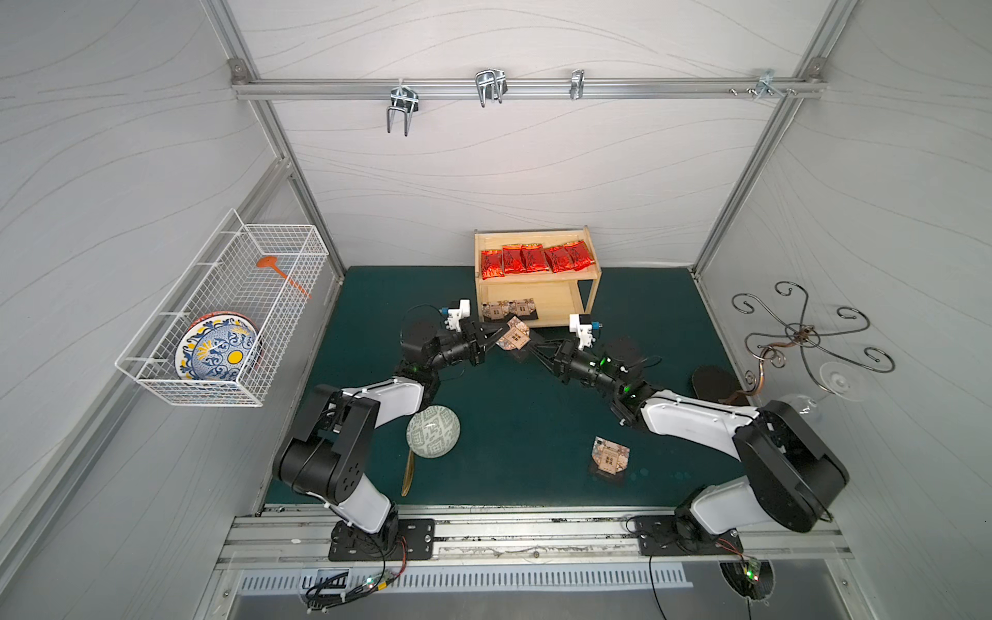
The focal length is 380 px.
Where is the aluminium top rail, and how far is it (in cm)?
(241, 87), 78.1 cm
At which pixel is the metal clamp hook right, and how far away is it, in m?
(765, 83), 0.780 m
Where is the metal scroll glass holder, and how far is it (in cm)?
(788, 308), 72.4 cm
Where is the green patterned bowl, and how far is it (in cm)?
(433, 431), 88.7 cm
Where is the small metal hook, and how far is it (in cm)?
(576, 90), 79.3 cm
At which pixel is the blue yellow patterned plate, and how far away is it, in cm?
(221, 345), 63.5 cm
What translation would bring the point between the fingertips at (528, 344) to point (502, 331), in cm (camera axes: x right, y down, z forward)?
-5.3, -2.5, 1.6
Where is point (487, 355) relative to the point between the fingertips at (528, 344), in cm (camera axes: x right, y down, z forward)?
-8.5, 2.4, 0.1
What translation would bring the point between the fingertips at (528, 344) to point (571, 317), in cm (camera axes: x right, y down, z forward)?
9.3, -5.6, 1.0
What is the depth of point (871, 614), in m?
0.691
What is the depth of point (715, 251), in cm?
118.9
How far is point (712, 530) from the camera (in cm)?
62.4
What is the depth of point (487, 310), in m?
1.093
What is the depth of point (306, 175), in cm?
100.0
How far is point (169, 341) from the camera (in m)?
0.597
